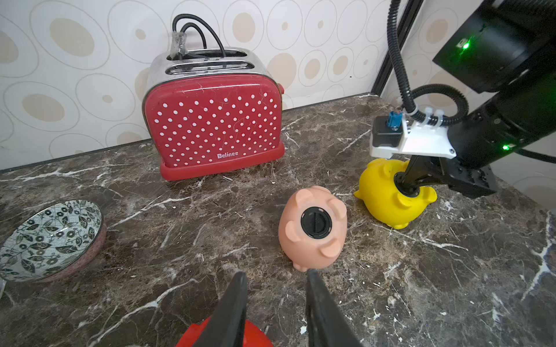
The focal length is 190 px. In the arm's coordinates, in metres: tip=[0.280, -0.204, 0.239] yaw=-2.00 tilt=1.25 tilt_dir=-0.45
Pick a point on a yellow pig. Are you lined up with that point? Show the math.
Yellow pig: pixel (388, 204)
Going straight down, the gripper lands at: (265, 335)
Gap right in the image: about 0.205 m
Gap up in the image: about 0.167 m
Image right, in the arm's axes = (cos(yaw), sin(yaw)) = (cos(-2.00), sin(-2.00)) = (-0.416, -0.909)
Image up, in the arm's axes = (-sin(yaw), cos(yaw)) = (0.909, -0.416)
Move = gap right * image right + gap up * image up = 0.205 * (-0.416, -0.909) + 0.167 * (0.909, -0.416) = (0.067, -0.256) m
Goal = tip + move = (0.280, -0.204) + (0.067, -0.256) = (0.347, -0.460) m
Length of the move = sqrt(0.067^2 + (-0.256)^2) = 0.265 m
Lined up (within 0.02 m)? 0.265 >= 0.02, so no
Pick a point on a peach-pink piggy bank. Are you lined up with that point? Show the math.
Peach-pink piggy bank: pixel (312, 231)
Going straight down, the gripper lands at: (265, 335)
Gap right in the image: about 0.062 m
Gap up in the image: about 0.105 m
Image right, in the arm's axes = (cos(yaw), sin(yaw)) = (cos(-2.00), sin(-2.00)) = (-0.416, -0.909)
Image up, in the arm's axes = (-sin(yaw), cos(yaw)) = (0.909, -0.416)
Move = gap right * image right + gap up * image up = 0.062 * (-0.416, -0.909) + 0.105 * (0.909, -0.416) = (0.070, -0.100) m
Goal = tip + move = (0.280, -0.204) + (0.070, -0.100) = (0.350, -0.304) m
Length of the move = sqrt(0.070^2 + (-0.100)^2) = 0.122 m
Lined up (within 0.02 m)? 0.122 >= 0.02, so no
